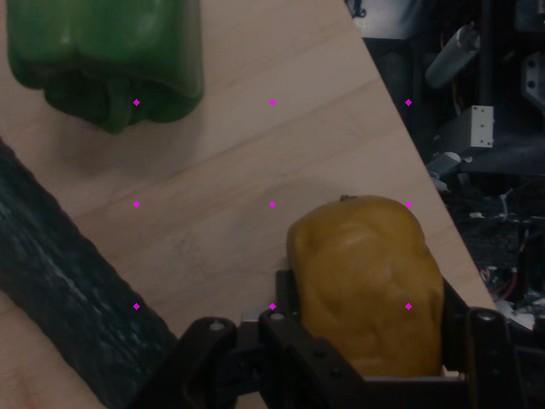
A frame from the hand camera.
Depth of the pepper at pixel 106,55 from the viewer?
Close to 165 millimeters.
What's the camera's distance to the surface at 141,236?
Somewhere near 225 millimeters.
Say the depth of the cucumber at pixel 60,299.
Roughly 187 millimeters.
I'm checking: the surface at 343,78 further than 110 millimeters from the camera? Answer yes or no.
yes
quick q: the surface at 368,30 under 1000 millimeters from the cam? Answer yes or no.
yes
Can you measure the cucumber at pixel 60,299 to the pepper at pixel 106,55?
It comes to 88 millimeters.
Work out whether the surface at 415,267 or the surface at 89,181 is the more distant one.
The surface at 89,181, I'd say.
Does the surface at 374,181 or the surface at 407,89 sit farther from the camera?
Farther: the surface at 407,89
